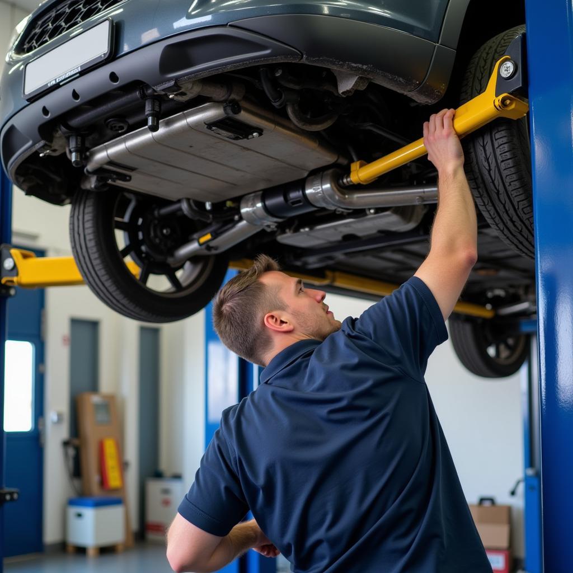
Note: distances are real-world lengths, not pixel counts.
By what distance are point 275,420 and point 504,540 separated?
5.68m

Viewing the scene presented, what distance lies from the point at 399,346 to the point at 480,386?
246 inches

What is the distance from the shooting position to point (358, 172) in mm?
2039

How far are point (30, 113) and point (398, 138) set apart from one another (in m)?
1.04

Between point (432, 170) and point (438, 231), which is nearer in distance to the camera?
point (438, 231)

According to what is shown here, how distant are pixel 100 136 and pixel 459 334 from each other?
3.23 m

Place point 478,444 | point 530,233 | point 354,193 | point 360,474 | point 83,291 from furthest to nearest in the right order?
point 83,291 > point 478,444 > point 354,193 > point 530,233 > point 360,474

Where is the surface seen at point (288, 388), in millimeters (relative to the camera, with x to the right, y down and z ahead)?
(4, 205, 1406)

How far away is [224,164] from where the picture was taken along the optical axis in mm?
2133

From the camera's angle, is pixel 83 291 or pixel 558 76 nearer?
pixel 558 76

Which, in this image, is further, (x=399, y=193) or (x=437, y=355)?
(x=437, y=355)

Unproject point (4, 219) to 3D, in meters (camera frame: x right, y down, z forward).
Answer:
(-1.22, -0.29, 3.04)

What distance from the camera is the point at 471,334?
185 inches

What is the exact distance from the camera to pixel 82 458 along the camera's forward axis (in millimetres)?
8328

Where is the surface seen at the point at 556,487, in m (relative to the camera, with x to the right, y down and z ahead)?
(0.48, 0.36, 1.25)

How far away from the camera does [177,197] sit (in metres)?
2.48

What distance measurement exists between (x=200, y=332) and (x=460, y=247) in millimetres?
8188

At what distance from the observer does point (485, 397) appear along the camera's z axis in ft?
23.6

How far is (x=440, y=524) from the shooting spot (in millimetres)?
1269

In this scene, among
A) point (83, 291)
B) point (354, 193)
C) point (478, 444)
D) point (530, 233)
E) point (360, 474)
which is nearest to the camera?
point (360, 474)

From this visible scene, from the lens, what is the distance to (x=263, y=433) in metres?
1.36

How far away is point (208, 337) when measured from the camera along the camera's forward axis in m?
3.48

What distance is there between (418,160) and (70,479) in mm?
7247
